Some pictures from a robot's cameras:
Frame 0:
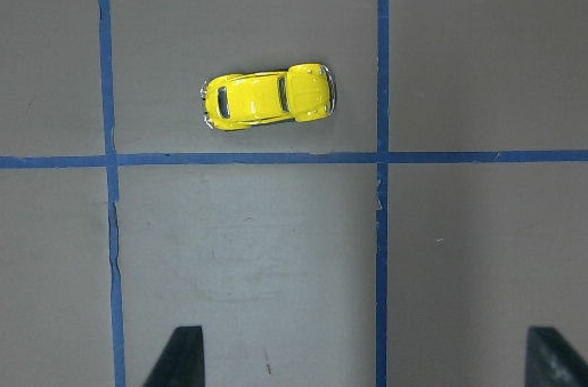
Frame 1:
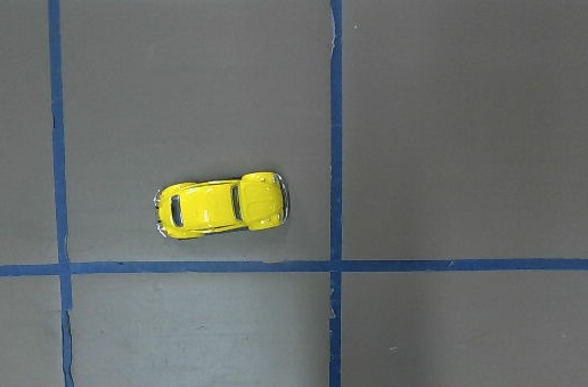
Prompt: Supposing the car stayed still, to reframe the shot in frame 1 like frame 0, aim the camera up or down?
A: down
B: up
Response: A

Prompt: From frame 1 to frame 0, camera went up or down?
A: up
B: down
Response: B

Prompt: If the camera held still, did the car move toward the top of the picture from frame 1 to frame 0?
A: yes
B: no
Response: A

